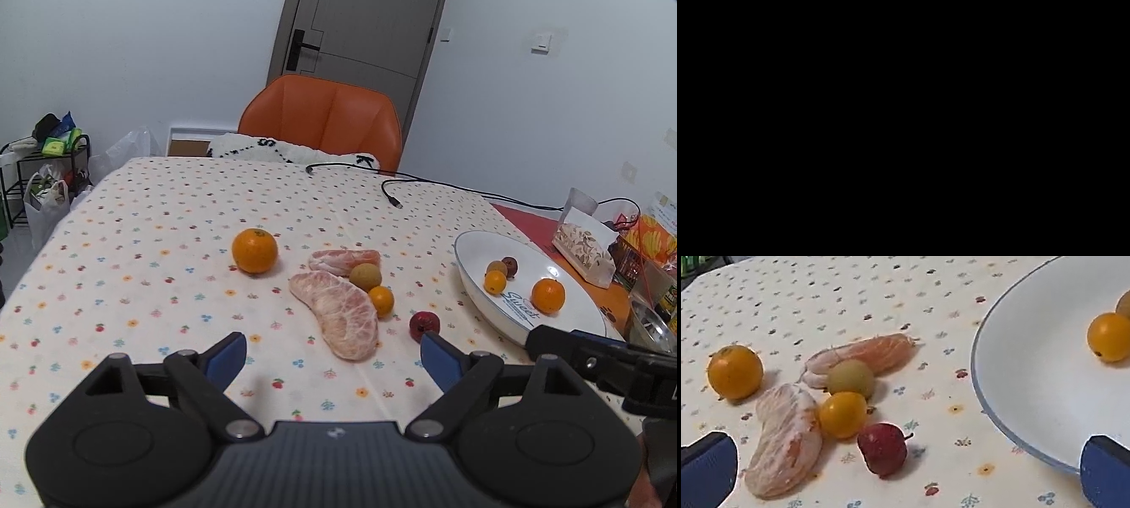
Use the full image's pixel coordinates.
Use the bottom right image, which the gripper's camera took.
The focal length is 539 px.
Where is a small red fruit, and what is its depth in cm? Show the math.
Location: (882, 446)
Endpoints: (874, 423), (895, 475)
Size in pixels = √((895 - 874)² + (475 - 423)²) = 56 px
Actual size ≈ 2.7 cm
Depth = focal length × actual size / size in pixels = 539 × 2.7 / 56 = 26.0 cm
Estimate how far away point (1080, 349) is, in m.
0.275
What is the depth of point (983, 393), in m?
0.219
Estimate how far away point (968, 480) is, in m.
0.230
